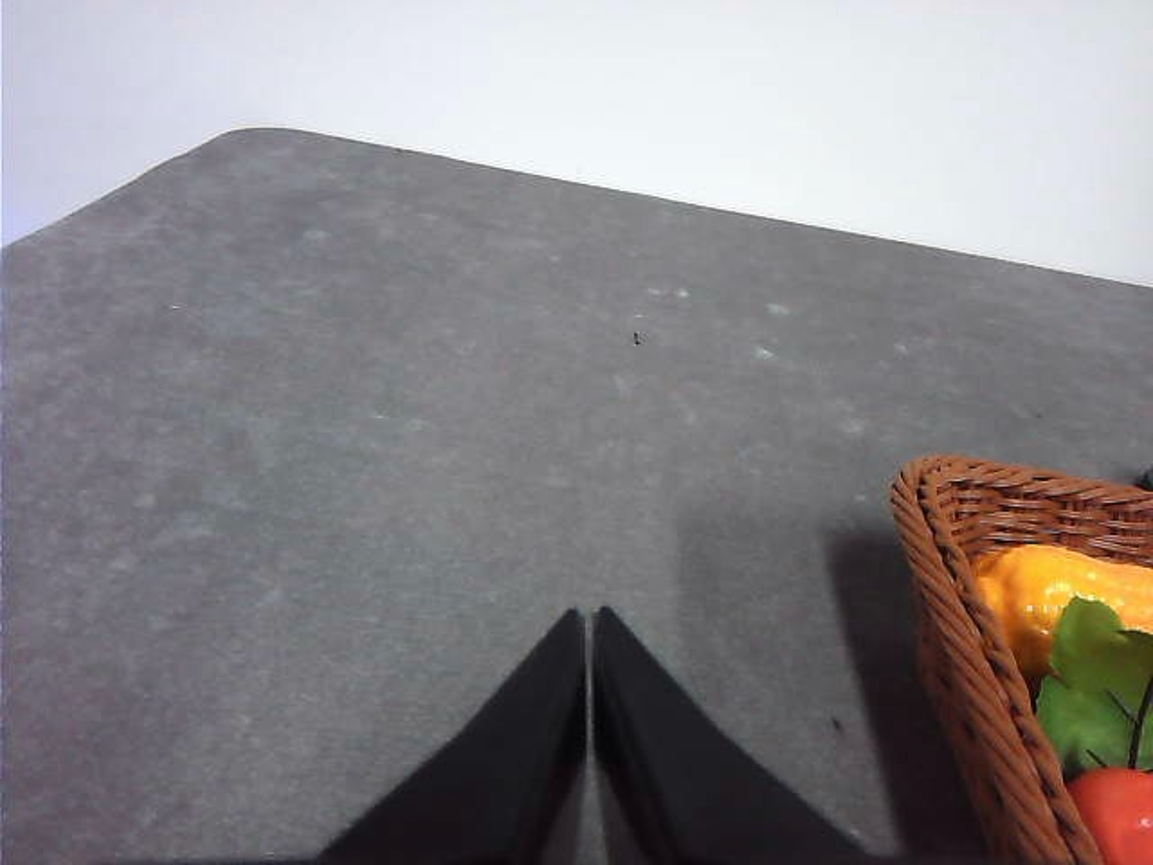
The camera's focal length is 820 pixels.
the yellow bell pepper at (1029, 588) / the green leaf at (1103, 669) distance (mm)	37
